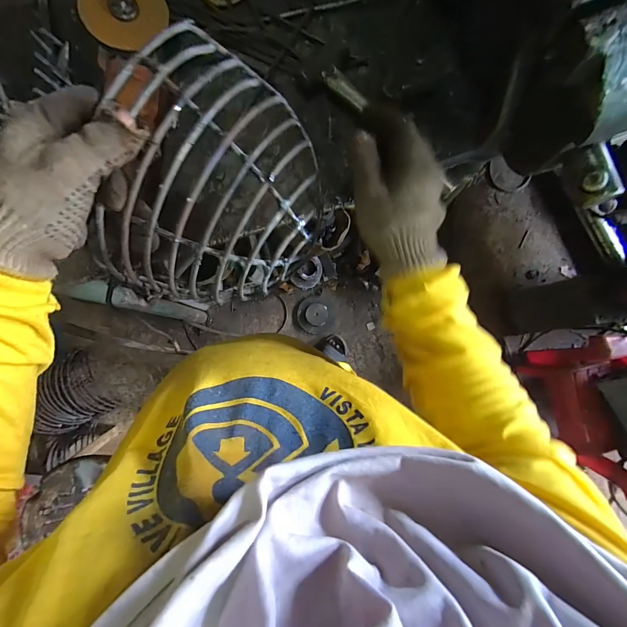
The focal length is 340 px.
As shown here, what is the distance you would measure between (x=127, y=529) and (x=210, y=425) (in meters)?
0.08

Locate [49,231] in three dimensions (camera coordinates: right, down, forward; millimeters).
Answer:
(-173, -54, 222)

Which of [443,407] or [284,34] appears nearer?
[443,407]

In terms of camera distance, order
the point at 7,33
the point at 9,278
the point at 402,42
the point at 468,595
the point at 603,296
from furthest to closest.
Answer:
1. the point at 603,296
2. the point at 7,33
3. the point at 402,42
4. the point at 9,278
5. the point at 468,595

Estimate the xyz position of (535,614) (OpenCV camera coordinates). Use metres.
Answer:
(0.088, 0.119, 0.134)

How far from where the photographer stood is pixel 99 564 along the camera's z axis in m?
0.16

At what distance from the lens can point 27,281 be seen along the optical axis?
0.790ft

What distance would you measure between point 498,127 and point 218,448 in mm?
414

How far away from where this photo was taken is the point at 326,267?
1.27 m

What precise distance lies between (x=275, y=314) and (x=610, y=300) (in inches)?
42.38

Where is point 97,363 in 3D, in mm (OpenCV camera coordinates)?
(-819, 189, 1283)

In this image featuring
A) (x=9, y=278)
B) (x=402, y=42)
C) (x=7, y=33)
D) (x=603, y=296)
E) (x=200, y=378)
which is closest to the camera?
(x=9, y=278)

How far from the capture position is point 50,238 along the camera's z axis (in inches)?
9.05

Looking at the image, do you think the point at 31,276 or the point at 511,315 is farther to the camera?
the point at 511,315

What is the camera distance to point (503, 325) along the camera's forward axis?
4.415ft

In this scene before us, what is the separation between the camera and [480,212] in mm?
1302

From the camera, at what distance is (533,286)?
1.27m

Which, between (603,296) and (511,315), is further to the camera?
(511,315)

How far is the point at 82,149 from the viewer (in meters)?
0.21

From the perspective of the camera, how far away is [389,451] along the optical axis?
189 mm

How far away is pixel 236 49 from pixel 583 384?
125.4cm

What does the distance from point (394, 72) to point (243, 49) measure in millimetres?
211

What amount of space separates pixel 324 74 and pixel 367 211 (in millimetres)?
235
